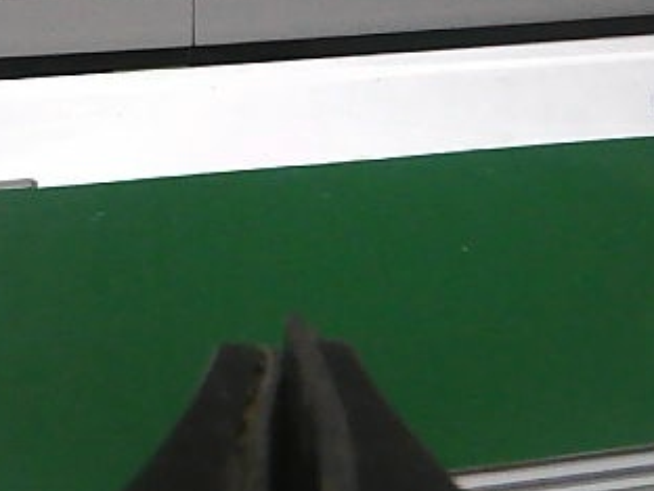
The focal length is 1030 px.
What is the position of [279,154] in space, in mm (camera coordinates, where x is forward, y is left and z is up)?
(540, 25, 48)

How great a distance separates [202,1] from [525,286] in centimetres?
27.4

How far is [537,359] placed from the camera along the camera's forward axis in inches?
14.44

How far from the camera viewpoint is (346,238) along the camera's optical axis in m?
0.40

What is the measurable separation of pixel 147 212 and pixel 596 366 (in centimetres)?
17.6

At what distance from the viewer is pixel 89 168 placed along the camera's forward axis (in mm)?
521

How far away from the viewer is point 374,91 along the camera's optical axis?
58.4 cm

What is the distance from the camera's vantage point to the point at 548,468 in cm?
34.0

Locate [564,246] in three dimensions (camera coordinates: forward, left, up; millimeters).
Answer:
(407, -92, 0)

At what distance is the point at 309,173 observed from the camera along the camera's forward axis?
426 millimetres

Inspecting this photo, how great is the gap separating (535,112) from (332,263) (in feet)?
0.77

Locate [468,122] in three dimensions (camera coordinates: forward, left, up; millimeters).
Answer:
(570, -78, 68)

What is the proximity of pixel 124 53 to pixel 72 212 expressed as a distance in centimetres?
20.9

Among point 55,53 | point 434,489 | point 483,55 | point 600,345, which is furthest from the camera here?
point 483,55

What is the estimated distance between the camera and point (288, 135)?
552 millimetres

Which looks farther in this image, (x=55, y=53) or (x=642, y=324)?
(x=55, y=53)

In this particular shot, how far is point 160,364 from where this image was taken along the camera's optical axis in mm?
353

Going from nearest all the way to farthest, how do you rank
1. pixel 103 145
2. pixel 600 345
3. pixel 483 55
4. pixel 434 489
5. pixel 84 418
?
pixel 434 489, pixel 84 418, pixel 600 345, pixel 103 145, pixel 483 55

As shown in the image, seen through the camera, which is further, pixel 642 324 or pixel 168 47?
pixel 168 47

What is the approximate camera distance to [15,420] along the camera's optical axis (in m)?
0.33

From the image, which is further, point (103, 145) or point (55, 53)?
point (55, 53)

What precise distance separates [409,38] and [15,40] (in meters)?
0.23

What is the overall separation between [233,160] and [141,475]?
0.45 meters
